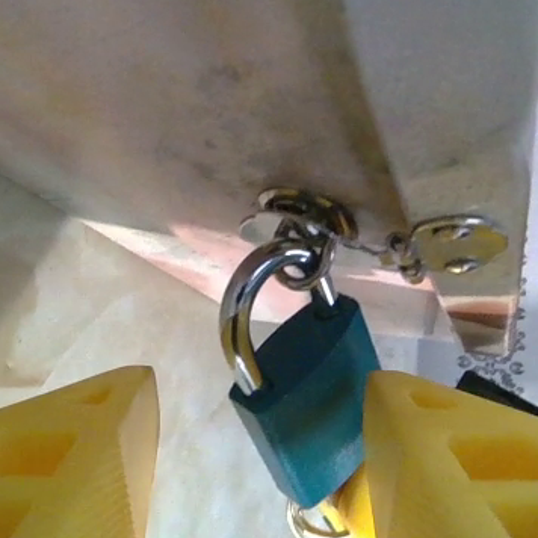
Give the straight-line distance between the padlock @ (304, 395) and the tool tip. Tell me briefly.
Around 0.3 inches to the padlock @ (304, 395).
